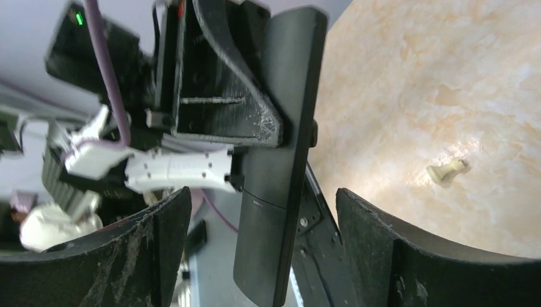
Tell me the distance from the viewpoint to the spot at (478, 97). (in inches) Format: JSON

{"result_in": 13.3}

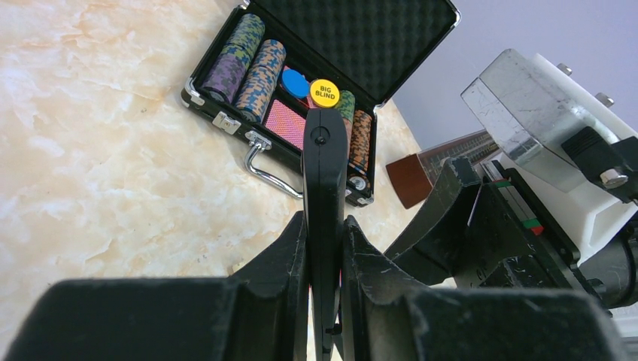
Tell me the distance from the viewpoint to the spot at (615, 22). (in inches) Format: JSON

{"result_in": 21.6}

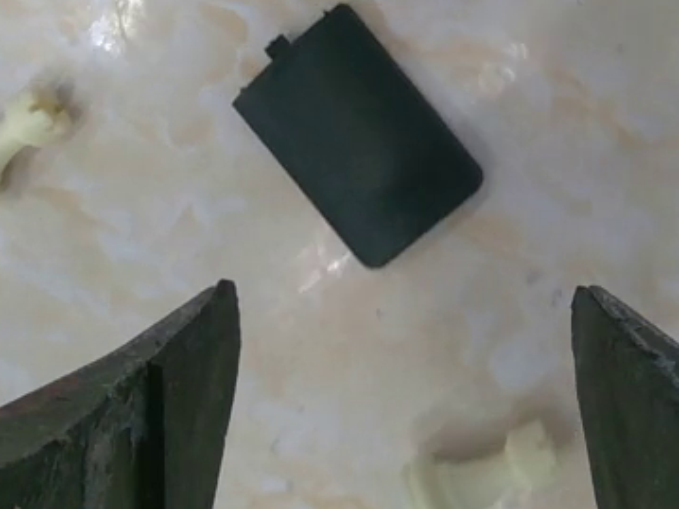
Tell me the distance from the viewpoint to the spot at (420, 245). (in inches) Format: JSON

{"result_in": 8.1}

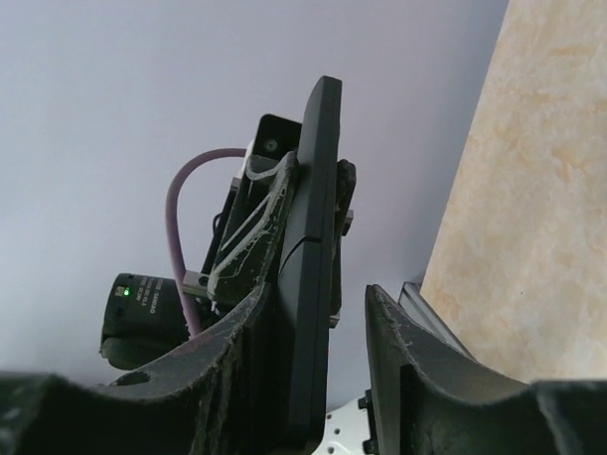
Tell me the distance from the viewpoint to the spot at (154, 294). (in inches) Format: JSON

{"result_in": 11.0}

